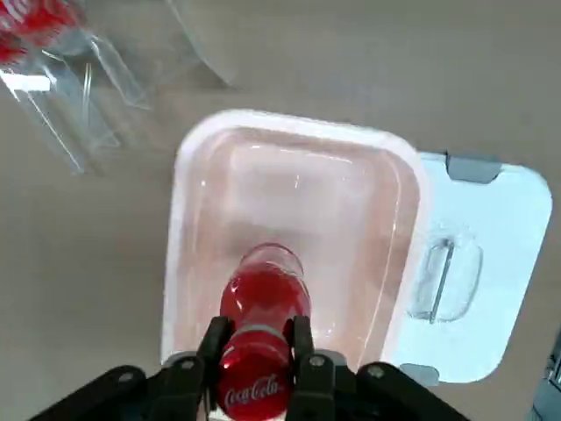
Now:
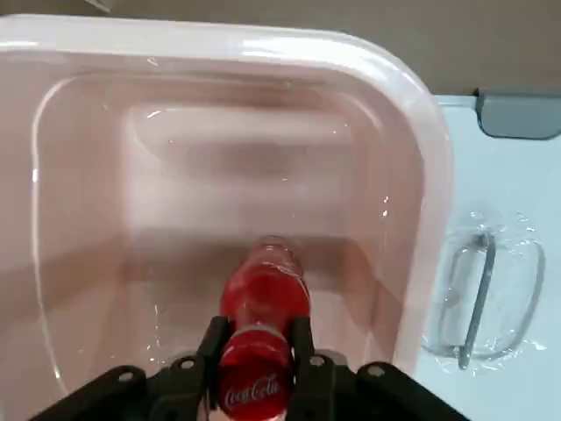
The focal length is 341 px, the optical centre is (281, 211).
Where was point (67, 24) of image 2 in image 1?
[267, 119]
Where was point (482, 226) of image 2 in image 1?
[446, 233]
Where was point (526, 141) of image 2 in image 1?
[473, 184]
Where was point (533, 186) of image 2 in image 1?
[476, 211]
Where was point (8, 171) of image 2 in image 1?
[200, 180]
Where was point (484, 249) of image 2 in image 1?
[447, 247]
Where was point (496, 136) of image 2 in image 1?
[456, 180]
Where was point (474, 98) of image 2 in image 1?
[444, 156]
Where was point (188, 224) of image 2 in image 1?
[261, 220]
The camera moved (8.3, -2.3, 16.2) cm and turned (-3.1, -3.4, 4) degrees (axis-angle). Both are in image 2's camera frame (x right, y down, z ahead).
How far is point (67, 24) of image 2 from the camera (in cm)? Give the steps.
In image 1: (267, 119)
Lens distortion: small
Without the rotation = (267, 119) rotated by (3.1, 3.4, -4) degrees = (280, 100)
Shift in x = 280 - 67 = 213 px
Pixels from centre = 280 - 281 = -1 px
Depth = (focal length * move right - pixels from centre * move ahead) / shift = (341 * 8.3 - (-1) * 16.2) / 213 = (2830.3 - (-16.2)) / 213 = 2846.5 / 213 = 13.4 cm
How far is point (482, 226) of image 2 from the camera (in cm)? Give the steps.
In image 1: (446, 233)
Lens distortion: small
Without the rotation = (446, 233) rotated by (3.1, 3.4, -4) degrees = (472, 202)
Shift in y = 202 - 226 = -24 px
Pixels from centre = 202 - 211 = -9 px
Depth = (focal length * move down - pixels from centre * move ahead) / shift = (341 * (-2.3) - (-9) * 16.2) / (-24) = (-784.3 - (-145.8)) / (-24) = -638.5 / (-24) = 26.6 cm
